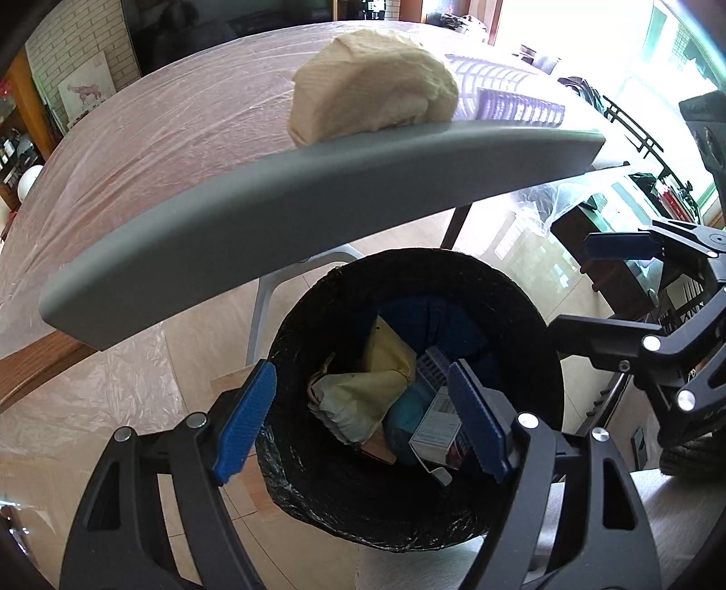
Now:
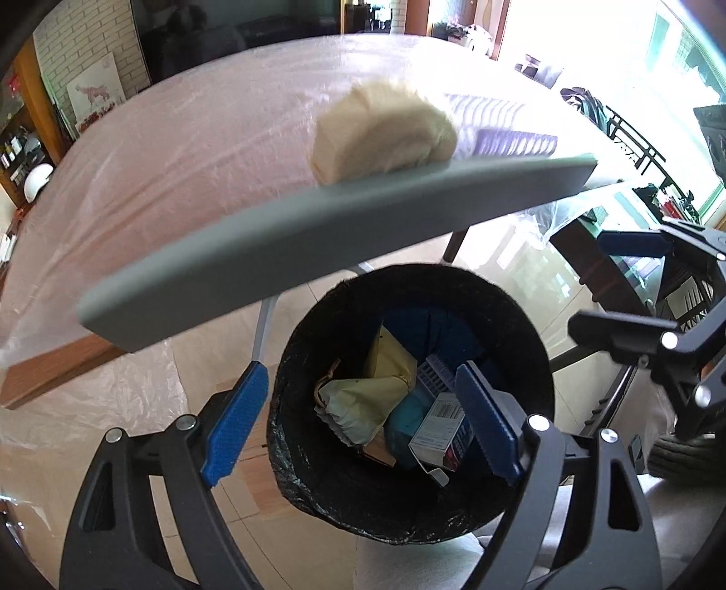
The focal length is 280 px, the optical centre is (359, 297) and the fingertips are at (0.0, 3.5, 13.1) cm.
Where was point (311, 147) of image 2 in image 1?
[290, 111]
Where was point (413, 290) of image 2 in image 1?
[411, 276]
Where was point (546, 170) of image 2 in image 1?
[554, 142]
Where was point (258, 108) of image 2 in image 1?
[242, 88]
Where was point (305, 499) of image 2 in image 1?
[297, 506]
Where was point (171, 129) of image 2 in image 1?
[152, 115]
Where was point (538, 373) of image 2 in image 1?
[543, 363]
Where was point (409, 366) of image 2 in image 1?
[407, 358]
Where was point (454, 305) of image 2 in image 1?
[454, 294]
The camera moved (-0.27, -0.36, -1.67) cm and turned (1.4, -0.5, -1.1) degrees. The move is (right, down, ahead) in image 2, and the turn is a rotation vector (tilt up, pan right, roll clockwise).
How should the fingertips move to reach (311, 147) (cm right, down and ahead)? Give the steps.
Same point in image 1: (290, 111)
Lens distortion: too large to triangulate
Estimated depth ~ 12.7 cm
Right of the camera ~ -2.5 cm
Down from the camera ~ -7.7 cm
From the fingertips = (right, down, depth) - fingertips = (-2.5, -7.7, 12.7) - (0.0, 3.5, 13.1) = (-2.5, -11.2, -0.4) cm
Is that point where the fingertips would close? no
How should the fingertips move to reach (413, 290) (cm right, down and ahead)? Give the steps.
Same point in image 1: (411, 276)
Lens distortion: small
Without the rotation = (411, 276) rotated by (-1.4, 0.5, 1.1) degrees = (414, 284)
Parallax in y = 284 - 290 = -6 px, too small to triangulate
Estimated depth ~ 23.9 cm
Right of the camera = (x - centre x) * depth / focal length = (413 - 359) * 23.9 / 280 = 4.6 cm
Down from the camera = (y - centre y) * depth / focal length = (290 - 297) * 23.9 / 280 = -0.6 cm
From the fingertips = (right, down, depth) - fingertips = (4.6, -0.6, 23.9) - (0.0, 3.5, 13.1) = (4.6, -4.1, 10.8) cm
Is that point where the fingertips would close? no
